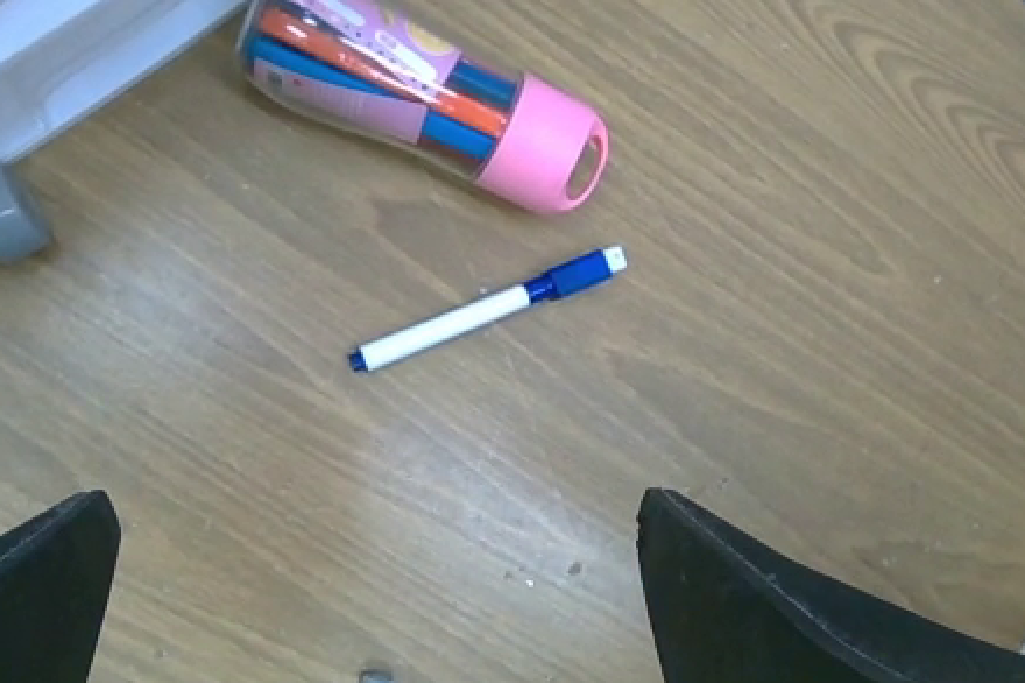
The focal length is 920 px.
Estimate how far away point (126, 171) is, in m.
0.33
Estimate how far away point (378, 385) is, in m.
0.35
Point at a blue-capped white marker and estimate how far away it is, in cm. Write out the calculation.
Location: (602, 264)
Opposite edges: (353, 364), (626, 255)
Size in pixels = √((626 - 353)² + (364 - 255)²) = 294 px
True size ≈ 11.2 cm
Depth = focal length · true size / size in pixels = 920 · 11.2 / 294 = 35.0 cm
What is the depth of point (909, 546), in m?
0.38
